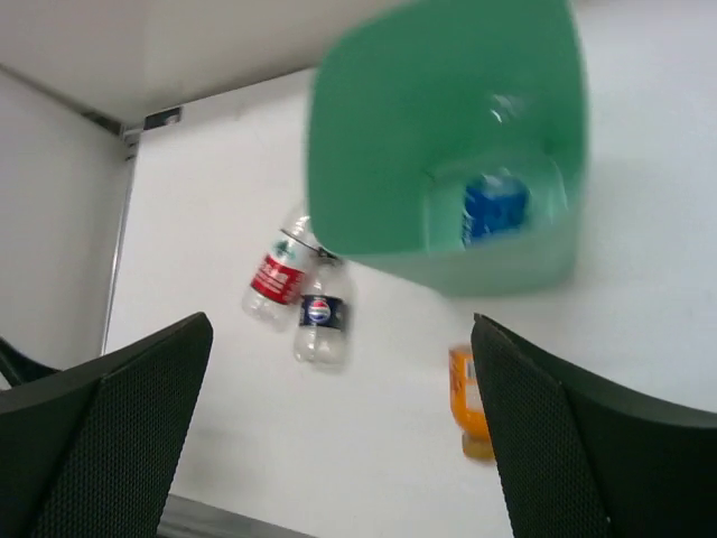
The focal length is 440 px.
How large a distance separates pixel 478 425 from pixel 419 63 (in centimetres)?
36.7

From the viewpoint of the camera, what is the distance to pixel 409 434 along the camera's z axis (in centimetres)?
53.3

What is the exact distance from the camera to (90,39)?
2.279ft

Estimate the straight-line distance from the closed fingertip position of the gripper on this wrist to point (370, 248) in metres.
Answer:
0.26

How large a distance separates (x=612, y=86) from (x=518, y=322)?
29.5cm

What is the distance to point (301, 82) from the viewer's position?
72.4 centimetres

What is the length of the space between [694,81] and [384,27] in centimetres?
34.6

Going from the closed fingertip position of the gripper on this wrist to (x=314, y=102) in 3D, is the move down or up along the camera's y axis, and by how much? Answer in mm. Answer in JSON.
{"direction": "up", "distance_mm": 164}

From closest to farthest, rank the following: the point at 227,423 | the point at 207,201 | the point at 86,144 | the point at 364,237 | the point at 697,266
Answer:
1. the point at 364,237
2. the point at 697,266
3. the point at 227,423
4. the point at 207,201
5. the point at 86,144

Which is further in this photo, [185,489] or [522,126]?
[185,489]

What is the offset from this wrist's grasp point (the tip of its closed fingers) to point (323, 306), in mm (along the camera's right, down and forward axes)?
(-39, 23, 412)

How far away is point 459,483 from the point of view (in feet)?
1.63

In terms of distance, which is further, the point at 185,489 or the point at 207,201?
the point at 207,201

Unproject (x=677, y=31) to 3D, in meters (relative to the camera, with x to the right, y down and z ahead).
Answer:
(0.355, -0.272, 0.485)

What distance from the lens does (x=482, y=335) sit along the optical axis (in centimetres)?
13.8

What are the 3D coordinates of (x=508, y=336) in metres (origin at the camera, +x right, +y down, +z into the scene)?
(0.041, 0.017, 0.120)

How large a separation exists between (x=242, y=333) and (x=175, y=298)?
6.71 inches

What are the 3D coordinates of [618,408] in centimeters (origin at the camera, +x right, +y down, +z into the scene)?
(4.4, 2.2, 7.3)

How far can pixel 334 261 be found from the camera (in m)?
0.60

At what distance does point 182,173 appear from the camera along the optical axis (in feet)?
2.68

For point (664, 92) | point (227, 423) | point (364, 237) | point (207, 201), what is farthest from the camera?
point (207, 201)

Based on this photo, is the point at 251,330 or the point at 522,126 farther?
the point at 251,330

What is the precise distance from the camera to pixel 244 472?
0.63 m

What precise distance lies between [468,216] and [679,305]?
227 mm

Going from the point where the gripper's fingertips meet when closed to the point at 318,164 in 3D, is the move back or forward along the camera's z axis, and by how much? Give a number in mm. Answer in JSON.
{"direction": "forward", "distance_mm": 217}

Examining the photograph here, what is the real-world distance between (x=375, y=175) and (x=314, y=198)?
0.13m

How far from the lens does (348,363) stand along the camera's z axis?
58.8 centimetres
